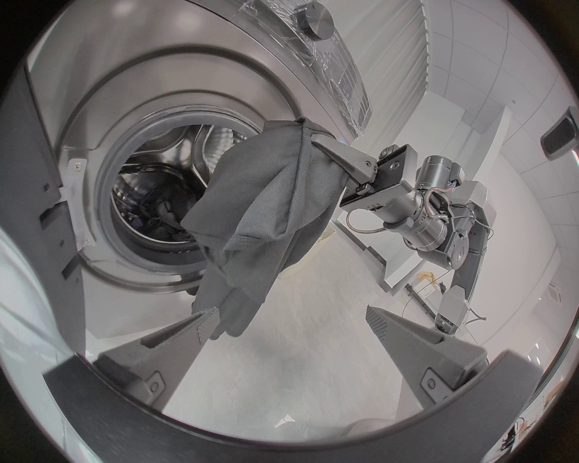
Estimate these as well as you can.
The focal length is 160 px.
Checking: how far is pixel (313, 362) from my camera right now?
About 22.5 inches.

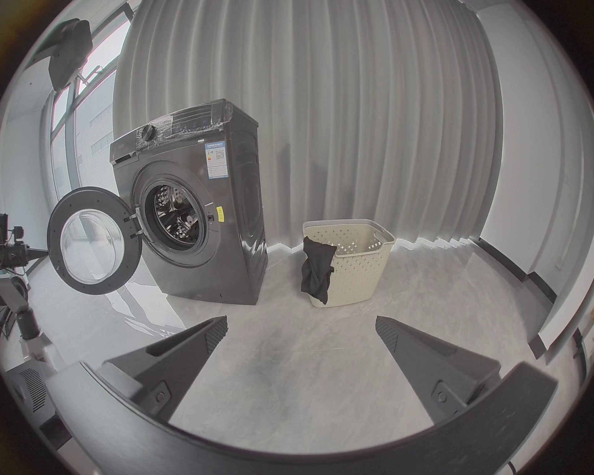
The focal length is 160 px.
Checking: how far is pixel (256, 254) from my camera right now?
About 30.0 inches.

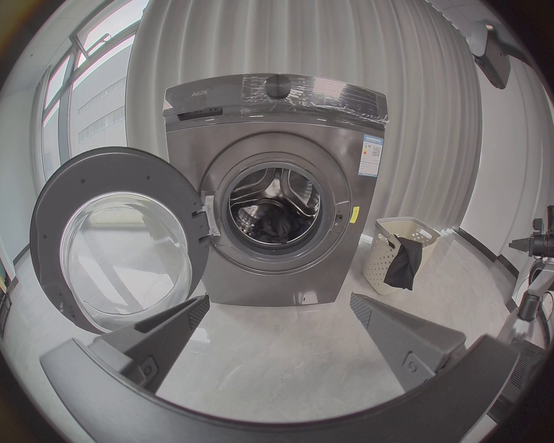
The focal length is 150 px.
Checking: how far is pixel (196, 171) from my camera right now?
About 14.2 inches.

